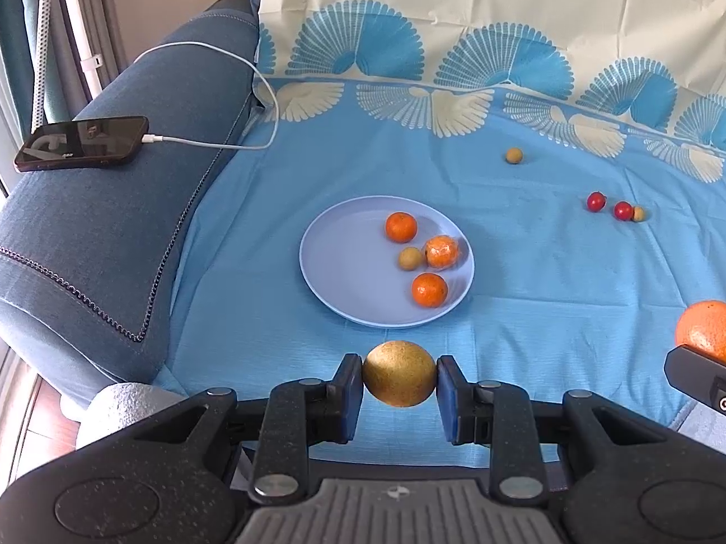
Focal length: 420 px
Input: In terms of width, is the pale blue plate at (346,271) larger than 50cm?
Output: No.
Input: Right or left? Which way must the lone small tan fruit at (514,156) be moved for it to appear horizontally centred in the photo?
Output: left
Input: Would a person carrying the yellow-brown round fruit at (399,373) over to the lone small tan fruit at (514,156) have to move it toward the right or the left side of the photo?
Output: right
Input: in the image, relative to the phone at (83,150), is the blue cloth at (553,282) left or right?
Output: right
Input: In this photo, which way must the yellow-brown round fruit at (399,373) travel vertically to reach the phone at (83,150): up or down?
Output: up
